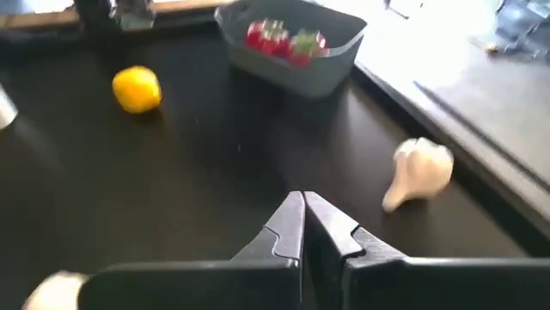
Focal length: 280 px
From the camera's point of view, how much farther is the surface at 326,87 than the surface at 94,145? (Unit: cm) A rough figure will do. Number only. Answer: 6
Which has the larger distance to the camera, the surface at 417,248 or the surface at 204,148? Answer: surface at 204,148
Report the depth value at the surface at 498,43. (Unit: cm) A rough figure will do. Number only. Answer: 245
